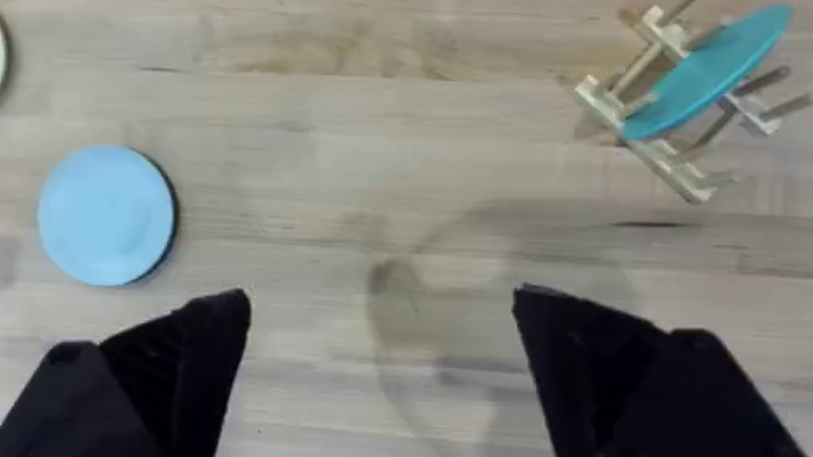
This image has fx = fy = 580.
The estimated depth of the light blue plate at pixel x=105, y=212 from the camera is 47.5 cm.
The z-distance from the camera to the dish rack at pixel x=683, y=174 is 42.9 cm.
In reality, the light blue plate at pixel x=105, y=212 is 12.0 cm wide.
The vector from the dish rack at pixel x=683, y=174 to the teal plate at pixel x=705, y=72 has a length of 8.7 cm.
